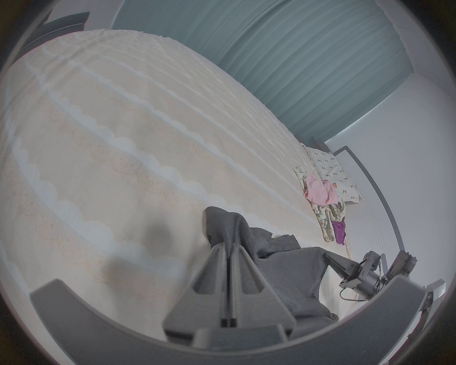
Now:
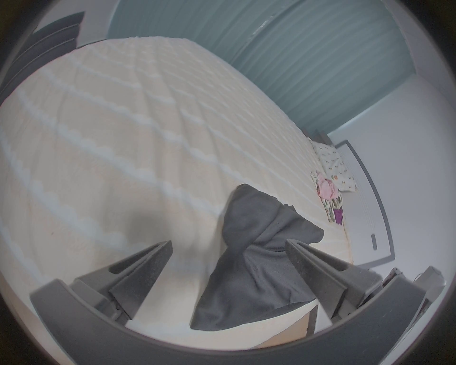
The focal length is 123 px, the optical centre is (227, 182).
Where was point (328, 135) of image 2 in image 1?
[326, 142]
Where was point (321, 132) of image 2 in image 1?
[318, 140]
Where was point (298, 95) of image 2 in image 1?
[290, 97]
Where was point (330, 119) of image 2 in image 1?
[327, 125]
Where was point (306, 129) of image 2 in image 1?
[301, 136]
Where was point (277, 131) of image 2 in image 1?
[239, 105]
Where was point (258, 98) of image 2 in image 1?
[227, 82]
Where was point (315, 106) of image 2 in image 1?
[309, 109]
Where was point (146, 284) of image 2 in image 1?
on the gripper
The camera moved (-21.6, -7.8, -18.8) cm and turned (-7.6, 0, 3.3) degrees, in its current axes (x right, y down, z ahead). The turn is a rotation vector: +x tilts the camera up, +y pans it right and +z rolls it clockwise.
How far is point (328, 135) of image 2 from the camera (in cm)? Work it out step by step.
In image 1: (326, 142)
Lens distortion: too large to triangulate
Estimated depth: about 146.0 cm
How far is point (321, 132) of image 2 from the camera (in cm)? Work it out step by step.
In image 1: (318, 140)
Lens distortion: too large to triangulate
Estimated depth: about 149.0 cm
